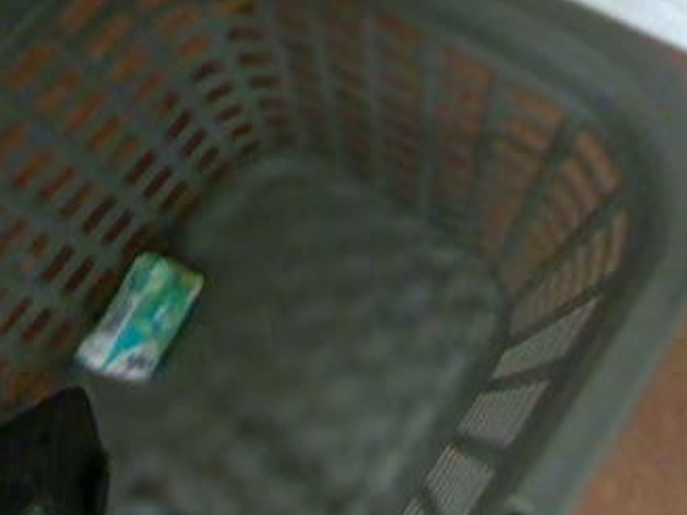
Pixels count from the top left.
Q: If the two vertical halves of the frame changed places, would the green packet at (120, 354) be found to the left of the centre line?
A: no
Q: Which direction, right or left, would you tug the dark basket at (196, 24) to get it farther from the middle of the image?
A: left
